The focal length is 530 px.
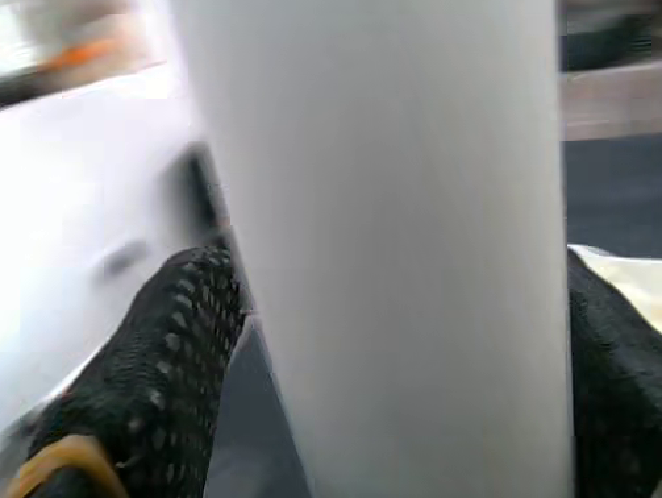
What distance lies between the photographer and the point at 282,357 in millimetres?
61

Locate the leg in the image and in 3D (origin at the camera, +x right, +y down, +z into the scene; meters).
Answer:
[382,232], at (0.005, -0.002, 0.054)

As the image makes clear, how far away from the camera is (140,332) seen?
0.07 meters

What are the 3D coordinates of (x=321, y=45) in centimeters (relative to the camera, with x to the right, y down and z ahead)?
(-0.1, -2.0, 5.3)

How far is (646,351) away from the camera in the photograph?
6.2 centimetres

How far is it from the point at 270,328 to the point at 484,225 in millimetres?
26

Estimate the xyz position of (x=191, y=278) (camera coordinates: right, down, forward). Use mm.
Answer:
(-20, 4, 78)

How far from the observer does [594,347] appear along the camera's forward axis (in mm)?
64

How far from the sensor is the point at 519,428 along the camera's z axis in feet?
0.19

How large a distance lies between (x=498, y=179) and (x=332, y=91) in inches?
0.75

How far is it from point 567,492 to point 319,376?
0.112 feet

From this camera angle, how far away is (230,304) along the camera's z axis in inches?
3.26

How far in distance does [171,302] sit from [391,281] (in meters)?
0.03

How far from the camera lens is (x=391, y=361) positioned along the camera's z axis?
0.06 meters

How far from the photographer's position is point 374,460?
6.1cm
